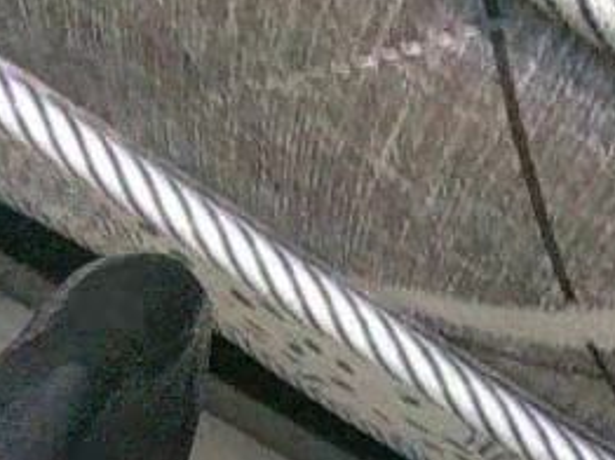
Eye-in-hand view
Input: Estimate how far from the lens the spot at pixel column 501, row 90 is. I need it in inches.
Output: about 4.1 inches
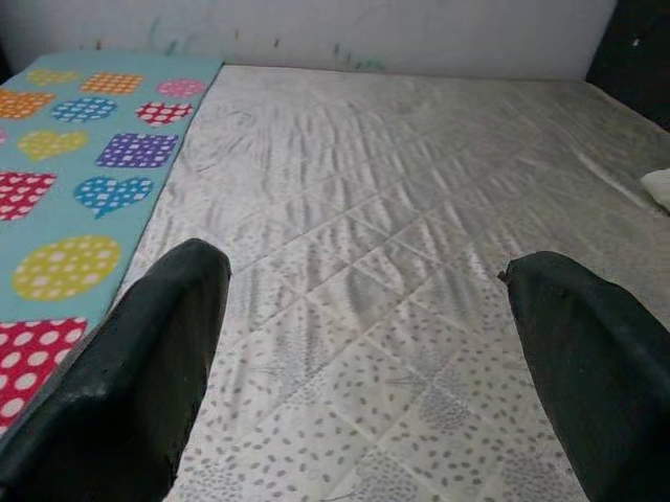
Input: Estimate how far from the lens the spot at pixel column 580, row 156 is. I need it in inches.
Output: about 39.4 inches
